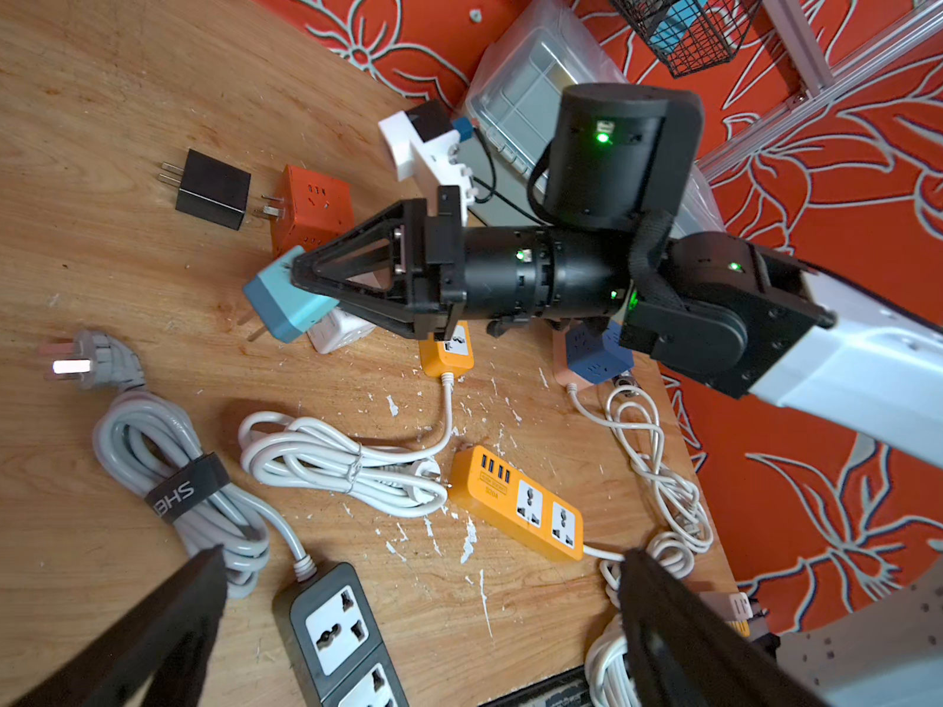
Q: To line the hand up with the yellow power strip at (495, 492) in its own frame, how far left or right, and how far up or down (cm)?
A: right 7.4cm, down 20.0cm
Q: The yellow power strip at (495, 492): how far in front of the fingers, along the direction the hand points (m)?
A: about 0.213m
